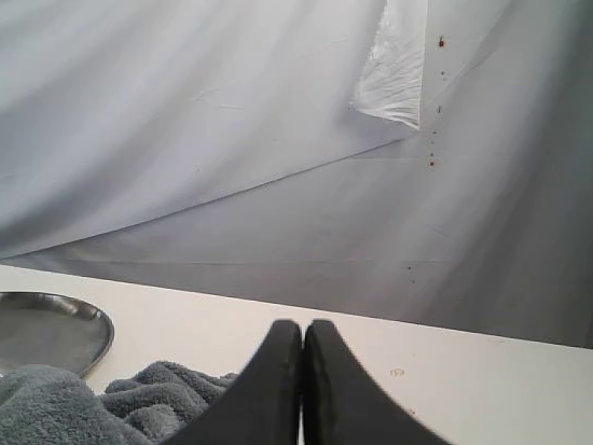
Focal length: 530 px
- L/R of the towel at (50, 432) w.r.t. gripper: Left
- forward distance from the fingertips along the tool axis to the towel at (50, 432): 14 cm
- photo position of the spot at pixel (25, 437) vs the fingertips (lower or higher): Lower
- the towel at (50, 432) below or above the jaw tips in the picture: Below
